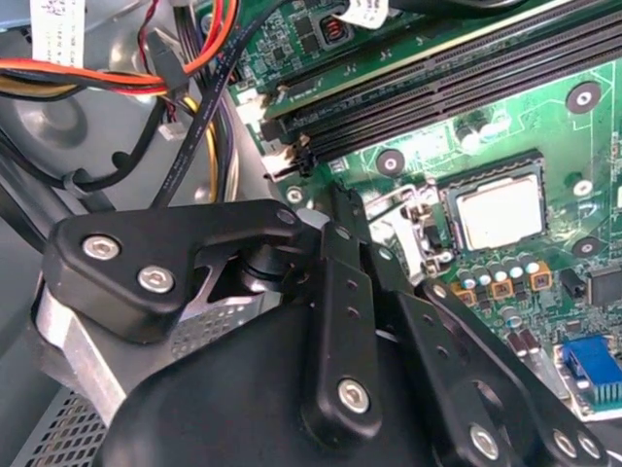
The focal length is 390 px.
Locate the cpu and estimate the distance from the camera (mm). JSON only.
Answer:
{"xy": [499, 211], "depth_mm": 166}

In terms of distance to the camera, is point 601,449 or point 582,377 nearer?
point 601,449

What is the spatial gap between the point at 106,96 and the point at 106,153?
2.7cm

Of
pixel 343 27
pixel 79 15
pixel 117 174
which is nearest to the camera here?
pixel 79 15

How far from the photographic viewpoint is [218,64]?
0.427ft

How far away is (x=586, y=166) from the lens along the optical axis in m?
0.160

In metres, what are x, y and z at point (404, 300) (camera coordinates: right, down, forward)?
(0.024, 0.018, 0.098)

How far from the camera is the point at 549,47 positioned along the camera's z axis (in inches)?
5.15

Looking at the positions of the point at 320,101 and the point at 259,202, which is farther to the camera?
the point at 320,101

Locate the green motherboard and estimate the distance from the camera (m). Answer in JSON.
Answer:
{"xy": [573, 145], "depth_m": 0.155}

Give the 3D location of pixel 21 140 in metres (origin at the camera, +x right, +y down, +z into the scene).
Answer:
(-0.133, -0.042, 0.175)

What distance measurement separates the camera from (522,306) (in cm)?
20.6

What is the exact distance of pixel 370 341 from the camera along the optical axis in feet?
0.253

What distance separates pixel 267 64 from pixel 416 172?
0.075 meters

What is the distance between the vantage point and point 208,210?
0.099m

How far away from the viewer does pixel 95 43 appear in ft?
0.492

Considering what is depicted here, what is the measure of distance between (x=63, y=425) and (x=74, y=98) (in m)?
0.130

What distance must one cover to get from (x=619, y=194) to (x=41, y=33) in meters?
0.220

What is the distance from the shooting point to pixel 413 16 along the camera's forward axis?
5.12 inches
